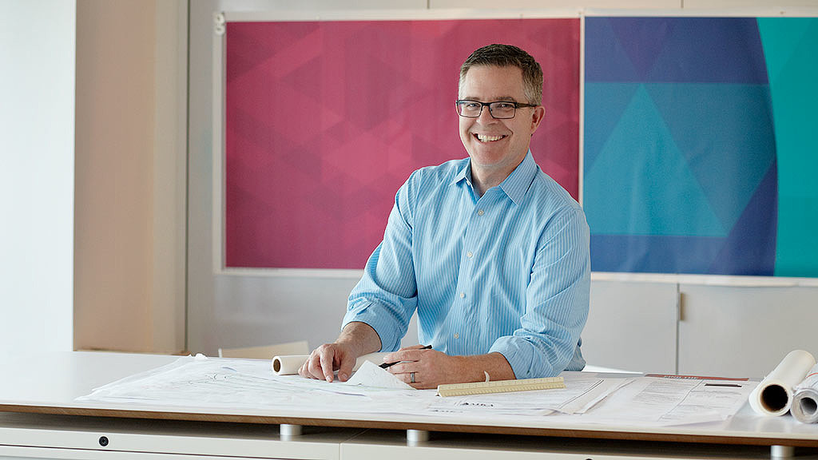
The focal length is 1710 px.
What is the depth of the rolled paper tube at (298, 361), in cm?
363.3
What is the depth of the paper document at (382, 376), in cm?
349.3
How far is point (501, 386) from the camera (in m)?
3.443
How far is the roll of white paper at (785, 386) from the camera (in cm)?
328.7
